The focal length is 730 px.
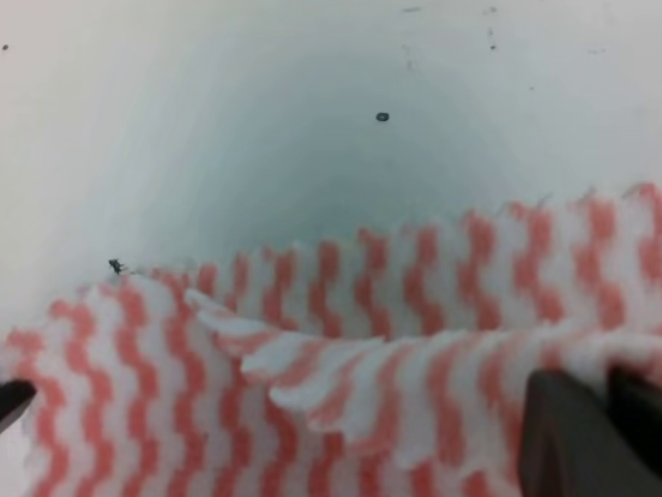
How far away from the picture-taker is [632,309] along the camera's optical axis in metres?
0.179

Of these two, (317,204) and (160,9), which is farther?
(160,9)

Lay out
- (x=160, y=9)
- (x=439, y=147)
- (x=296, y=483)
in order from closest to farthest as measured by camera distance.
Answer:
(x=296, y=483), (x=439, y=147), (x=160, y=9)

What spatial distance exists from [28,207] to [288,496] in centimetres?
15.4

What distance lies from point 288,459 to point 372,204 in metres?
0.079

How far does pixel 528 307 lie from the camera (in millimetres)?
187

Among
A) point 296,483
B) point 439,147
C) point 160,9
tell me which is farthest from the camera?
point 160,9

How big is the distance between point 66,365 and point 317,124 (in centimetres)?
10.4

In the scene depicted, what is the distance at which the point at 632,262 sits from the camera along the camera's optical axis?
7.19 inches

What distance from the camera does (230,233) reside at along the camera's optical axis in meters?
0.228

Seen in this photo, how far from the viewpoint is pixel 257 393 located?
0.179 meters

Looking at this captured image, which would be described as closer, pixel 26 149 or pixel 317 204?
pixel 317 204

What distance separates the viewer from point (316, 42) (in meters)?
0.241

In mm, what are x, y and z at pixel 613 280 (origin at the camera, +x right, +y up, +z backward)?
(69, -8, -183)

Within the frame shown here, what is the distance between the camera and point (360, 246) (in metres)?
0.211

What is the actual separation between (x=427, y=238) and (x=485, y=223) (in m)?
0.016

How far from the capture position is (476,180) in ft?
0.678

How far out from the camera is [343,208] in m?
0.218

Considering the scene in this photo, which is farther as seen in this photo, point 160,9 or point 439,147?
point 160,9

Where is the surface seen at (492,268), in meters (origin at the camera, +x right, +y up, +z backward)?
(0.042, -0.005, -0.195)

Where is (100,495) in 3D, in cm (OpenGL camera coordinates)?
(-5.9, -6.3, -18.2)

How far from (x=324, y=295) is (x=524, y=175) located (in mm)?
64

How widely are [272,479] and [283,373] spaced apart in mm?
25
